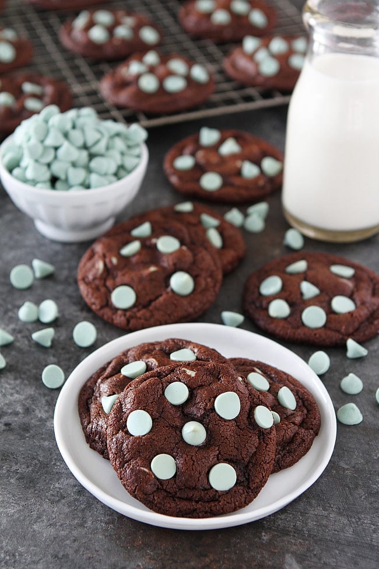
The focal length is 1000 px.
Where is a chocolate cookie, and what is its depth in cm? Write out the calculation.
Pixel: (192, 440)
Endpoints: (108, 422), (273, 457)
Span in the image = √((273 − 108)² + (457 − 422)²) = 169 px
Real span ≈ 7.4 cm
Distance = focal length × real span ÷ span in the image = 1000 × 7.4 ÷ 169 = 43.8 cm
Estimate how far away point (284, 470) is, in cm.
45.5
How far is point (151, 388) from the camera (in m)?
0.444
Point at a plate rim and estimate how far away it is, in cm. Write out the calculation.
Pixel: (181, 520)
Endpoints: (55, 404), (330, 455)
Span in the image = √((330 − 55)² + (455 − 404)²) = 280 px
Real span ≈ 12.4 cm
Distance = focal length × real span ÷ span in the image = 1000 × 12.4 ÷ 280 = 44.3 cm
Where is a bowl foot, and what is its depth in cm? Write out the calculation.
Pixel: (72, 233)
Endpoints: (39, 232), (110, 227)
Span in the image = √((110 − 39)² + (232 − 227)²) = 71 px
Real span ≈ 4.3 cm
Distance = focal length × real span ÷ span in the image = 1000 × 4.3 ÷ 71 = 60.6 cm
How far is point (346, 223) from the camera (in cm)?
59.1
